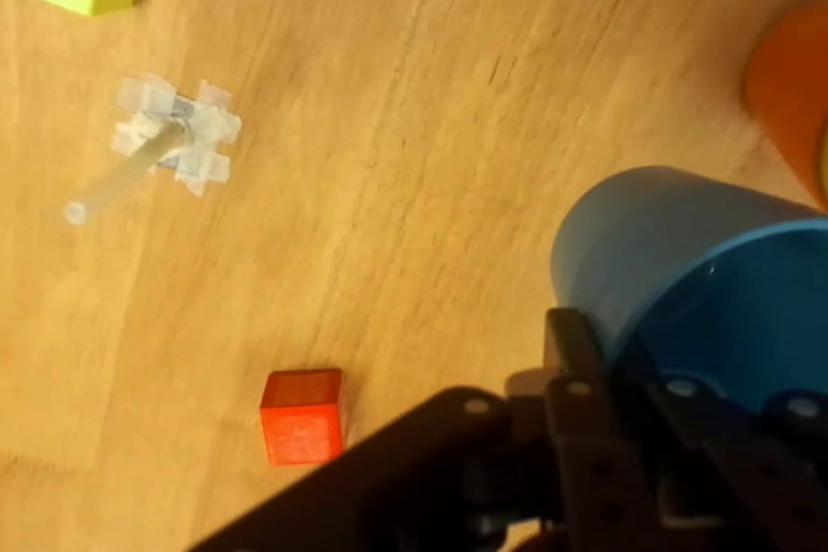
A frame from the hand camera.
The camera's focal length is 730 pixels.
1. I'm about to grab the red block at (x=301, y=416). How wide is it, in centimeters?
roughly 3.6 cm
